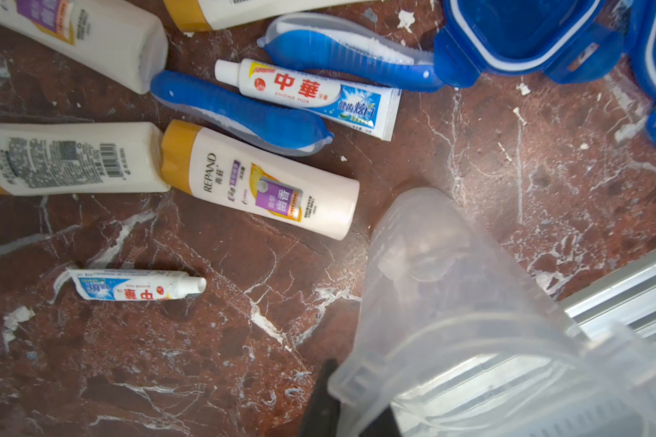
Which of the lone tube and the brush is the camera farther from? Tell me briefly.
The lone tube.
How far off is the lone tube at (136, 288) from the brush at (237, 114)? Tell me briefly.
Close to 0.145m.
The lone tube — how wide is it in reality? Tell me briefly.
roughly 0.022m
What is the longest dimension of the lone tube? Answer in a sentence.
I make the lone tube about 0.104m.
